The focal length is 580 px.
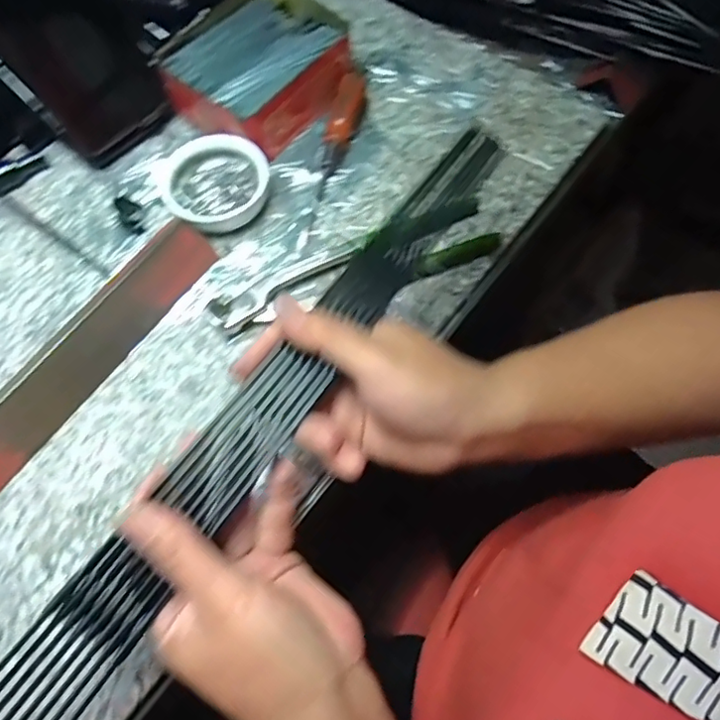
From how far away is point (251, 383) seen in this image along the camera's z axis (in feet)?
0.930

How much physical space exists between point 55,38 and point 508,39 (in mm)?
709

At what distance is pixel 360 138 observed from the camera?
17.73 inches

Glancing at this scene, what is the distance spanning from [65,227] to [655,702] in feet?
1.468

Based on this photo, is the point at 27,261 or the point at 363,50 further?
the point at 363,50

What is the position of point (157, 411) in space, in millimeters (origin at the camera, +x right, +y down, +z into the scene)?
(-129, 32, 365)

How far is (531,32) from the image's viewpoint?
0.496 meters

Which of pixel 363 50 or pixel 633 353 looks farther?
pixel 363 50

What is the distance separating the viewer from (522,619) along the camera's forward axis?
1.027 feet

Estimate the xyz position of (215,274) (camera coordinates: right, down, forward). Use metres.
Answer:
(-0.101, -0.060, 0.404)

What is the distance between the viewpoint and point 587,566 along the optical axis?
278 millimetres

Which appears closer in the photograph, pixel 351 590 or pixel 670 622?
pixel 670 622

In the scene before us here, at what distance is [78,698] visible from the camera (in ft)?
0.764

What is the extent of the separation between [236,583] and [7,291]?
0.293 metres

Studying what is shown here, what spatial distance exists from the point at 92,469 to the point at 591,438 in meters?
0.294

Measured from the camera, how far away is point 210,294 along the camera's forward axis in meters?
0.398

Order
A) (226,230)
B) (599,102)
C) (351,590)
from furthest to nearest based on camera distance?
1. (351,590)
2. (599,102)
3. (226,230)

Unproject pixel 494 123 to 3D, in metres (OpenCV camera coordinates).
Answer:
(0.106, -0.186, 0.454)

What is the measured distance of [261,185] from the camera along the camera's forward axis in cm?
40.7

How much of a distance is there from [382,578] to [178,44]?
19.61 inches

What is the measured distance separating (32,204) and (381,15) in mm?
336

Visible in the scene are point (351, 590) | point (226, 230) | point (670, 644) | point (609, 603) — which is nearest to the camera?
point (670, 644)

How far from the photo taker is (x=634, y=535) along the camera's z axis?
25.4 centimetres
